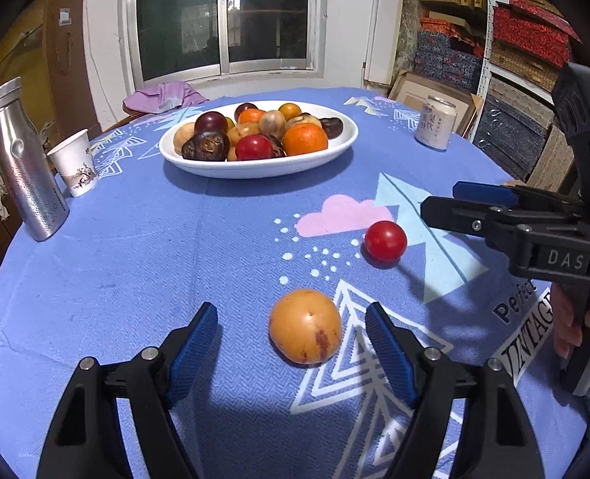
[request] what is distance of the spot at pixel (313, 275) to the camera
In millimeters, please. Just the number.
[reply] 160
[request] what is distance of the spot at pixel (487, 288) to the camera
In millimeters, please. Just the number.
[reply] 147
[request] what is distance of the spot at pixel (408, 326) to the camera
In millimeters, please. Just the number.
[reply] 131
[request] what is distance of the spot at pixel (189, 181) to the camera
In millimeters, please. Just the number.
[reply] 239
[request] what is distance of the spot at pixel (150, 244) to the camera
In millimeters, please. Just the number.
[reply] 174
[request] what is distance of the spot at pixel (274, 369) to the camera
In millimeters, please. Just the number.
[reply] 114
